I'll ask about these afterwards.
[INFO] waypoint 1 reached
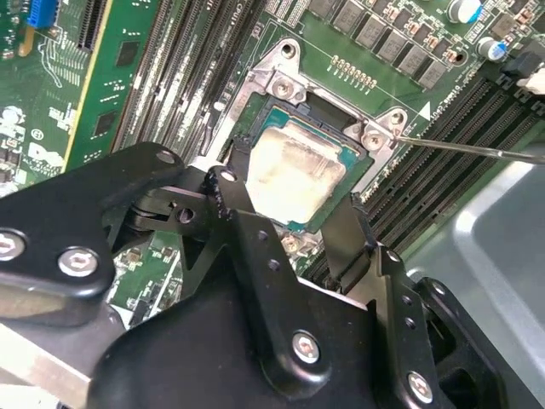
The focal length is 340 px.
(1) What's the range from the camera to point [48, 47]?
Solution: 13.4 cm
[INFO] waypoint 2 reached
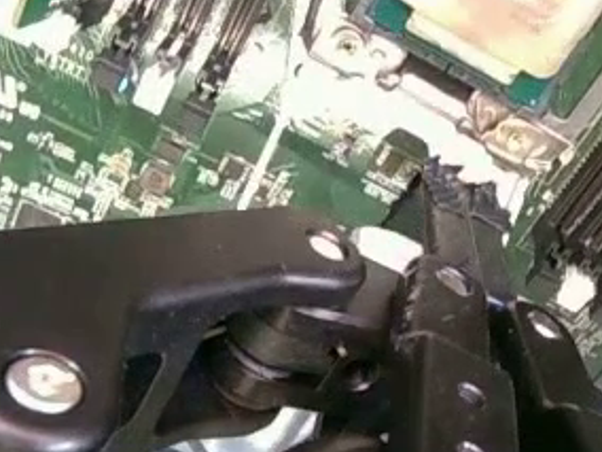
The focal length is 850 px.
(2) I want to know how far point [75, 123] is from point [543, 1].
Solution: 11.7 cm
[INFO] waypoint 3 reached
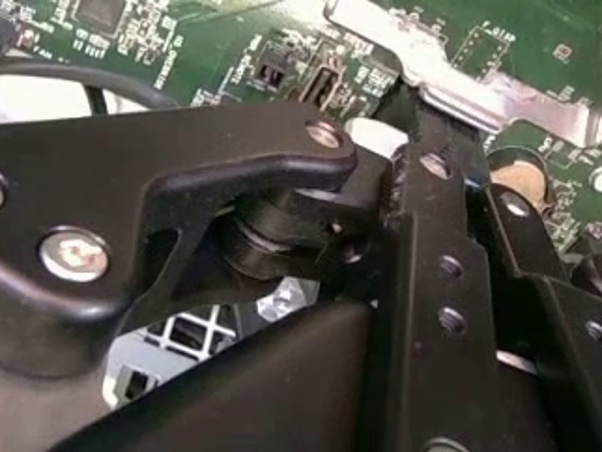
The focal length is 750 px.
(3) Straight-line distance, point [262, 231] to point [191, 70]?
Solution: 10.0 cm
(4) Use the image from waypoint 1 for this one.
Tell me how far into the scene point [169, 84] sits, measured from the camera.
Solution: 14.0 cm
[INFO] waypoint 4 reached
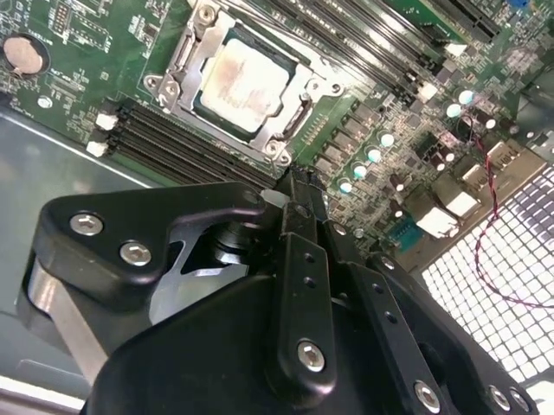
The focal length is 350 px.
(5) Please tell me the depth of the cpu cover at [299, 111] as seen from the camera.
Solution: 20.6 cm
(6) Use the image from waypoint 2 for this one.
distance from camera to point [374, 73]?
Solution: 19.7 cm
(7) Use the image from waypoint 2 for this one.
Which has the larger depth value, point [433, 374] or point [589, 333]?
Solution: point [589, 333]
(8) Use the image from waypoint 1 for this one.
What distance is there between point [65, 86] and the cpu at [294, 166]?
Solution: 10.4 cm
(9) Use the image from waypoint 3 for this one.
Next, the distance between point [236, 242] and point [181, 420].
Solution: 5.1 cm
